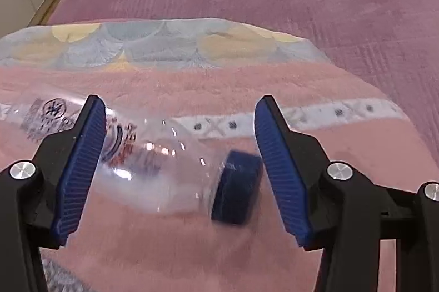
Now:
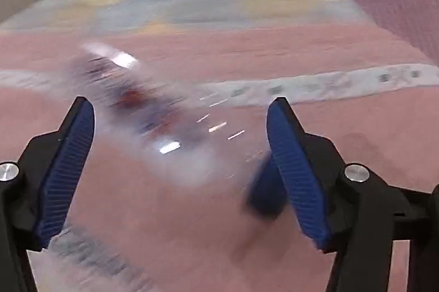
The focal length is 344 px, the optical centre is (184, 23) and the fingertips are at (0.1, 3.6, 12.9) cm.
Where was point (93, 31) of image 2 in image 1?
[58, 66]
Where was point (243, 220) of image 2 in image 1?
[206, 243]
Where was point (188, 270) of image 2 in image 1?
out of view
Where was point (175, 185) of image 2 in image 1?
[137, 211]
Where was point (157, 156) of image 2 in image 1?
[120, 184]
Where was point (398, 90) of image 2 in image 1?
[353, 123]
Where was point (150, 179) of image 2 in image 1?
[111, 208]
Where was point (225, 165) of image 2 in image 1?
[190, 187]
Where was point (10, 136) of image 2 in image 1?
out of view
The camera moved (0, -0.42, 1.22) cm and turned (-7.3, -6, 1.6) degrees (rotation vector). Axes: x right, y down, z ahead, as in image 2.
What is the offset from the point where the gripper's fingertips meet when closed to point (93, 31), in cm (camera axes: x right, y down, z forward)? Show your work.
Same point in image 1: (58, 66)
Lens distortion: small
With the camera's turn undone = (58, 66) rotated by (7.3, 6, -1.6) degrees = (99, 24)
Shift in y = 24 - 31 = -7 px, too small to triangulate
Depth: about 29.3 cm
Right of the camera: about -7.9 cm
Down from the camera: about 0.7 cm
Offset = (right, down, depth) - fingertips = (-7.9, 0.7, 29.3) - (0.1, 3.6, 12.9) = (-8.0, -2.9, 16.4) cm
Would closing now pinch that exact spot? no
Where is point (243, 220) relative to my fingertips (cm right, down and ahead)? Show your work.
Same point in image 1: (206, 243)
Lens distortion: too large to triangulate
Depth: about 15.7 cm
Right of the camera: about 3.1 cm
Down from the camera: about 10.3 cm
Offset = (right, down, depth) - fingertips = (3.1, 10.3, 15.7) - (0.1, 3.6, 12.9) = (3.0, 6.7, 2.8) cm
Would closing now pinch that exact spot? no
